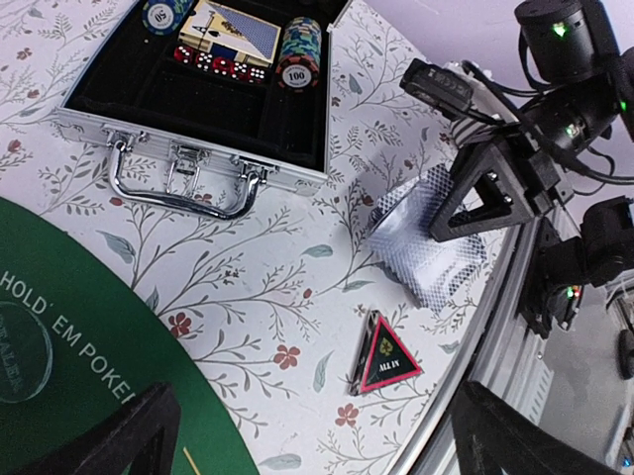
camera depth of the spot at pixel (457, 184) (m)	0.229
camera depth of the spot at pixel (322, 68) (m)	0.302
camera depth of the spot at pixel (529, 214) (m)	0.208
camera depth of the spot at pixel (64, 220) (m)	0.182
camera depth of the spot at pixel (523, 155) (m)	0.194
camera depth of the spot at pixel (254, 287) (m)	0.225
